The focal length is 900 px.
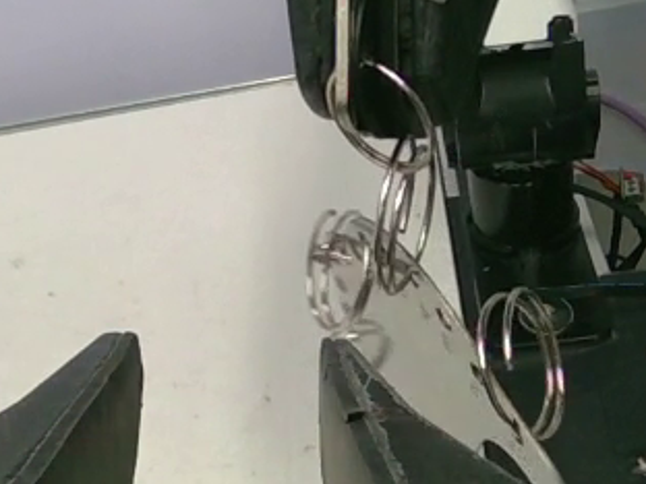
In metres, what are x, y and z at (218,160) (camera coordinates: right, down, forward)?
(-0.085, -0.065, 0.716)

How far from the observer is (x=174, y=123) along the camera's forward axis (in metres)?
0.77

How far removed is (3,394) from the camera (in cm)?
56.8

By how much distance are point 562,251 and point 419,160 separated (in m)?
0.44

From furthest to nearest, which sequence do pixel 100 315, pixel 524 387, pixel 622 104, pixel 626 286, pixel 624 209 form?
pixel 622 104 → pixel 100 315 → pixel 624 209 → pixel 626 286 → pixel 524 387

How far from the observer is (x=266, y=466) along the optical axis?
1.617 feet

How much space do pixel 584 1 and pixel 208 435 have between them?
0.51m

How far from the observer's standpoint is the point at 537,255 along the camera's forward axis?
54.9 cm

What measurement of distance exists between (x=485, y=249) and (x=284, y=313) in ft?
0.43

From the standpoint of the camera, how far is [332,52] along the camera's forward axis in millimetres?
122

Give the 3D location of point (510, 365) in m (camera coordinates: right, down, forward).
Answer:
(0.103, 0.069, 0.507)

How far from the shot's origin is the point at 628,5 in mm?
770

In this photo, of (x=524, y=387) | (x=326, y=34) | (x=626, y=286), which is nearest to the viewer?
(x=326, y=34)

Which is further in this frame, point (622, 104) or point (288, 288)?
point (622, 104)

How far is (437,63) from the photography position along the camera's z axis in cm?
11.8

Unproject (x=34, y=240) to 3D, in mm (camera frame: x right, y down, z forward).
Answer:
(-225, -1, 683)

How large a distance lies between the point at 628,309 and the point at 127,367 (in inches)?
17.43

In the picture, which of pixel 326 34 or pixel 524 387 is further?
pixel 524 387

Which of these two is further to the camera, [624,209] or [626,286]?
[624,209]

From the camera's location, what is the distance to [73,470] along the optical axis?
96mm

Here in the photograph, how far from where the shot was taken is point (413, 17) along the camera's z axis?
0.12 m

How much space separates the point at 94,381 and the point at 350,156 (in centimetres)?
58.1

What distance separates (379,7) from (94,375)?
0.06m
